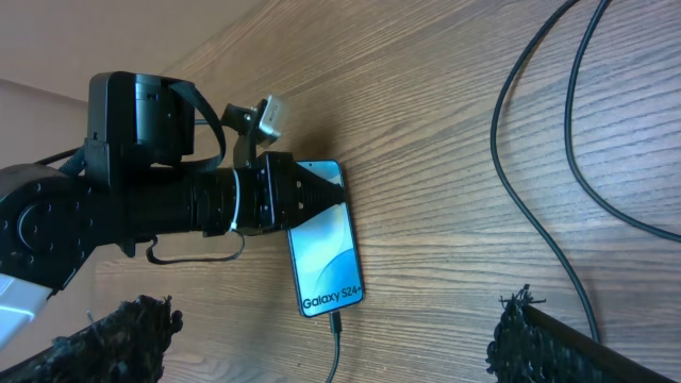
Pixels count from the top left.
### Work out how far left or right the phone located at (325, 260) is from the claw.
left by 0.6 inches

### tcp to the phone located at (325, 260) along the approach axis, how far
8.9 inches

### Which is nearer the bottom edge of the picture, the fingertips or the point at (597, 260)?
the fingertips

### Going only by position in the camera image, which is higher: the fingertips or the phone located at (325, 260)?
the phone located at (325, 260)

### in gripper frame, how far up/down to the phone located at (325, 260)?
down by 5.7 inches

